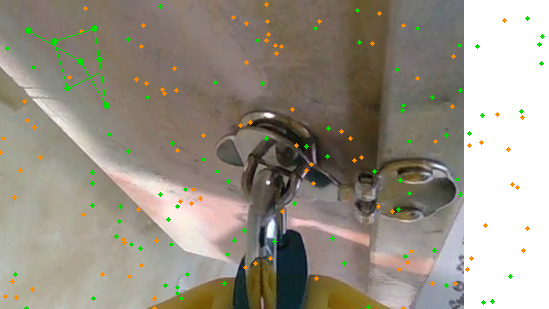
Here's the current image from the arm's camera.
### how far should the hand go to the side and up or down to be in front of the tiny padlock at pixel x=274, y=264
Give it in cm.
0.1 cm right and 2.2 cm up.

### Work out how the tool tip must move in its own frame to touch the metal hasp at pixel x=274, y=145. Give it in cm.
That's 0.1 cm right, 3.8 cm up and 0.6 cm back.

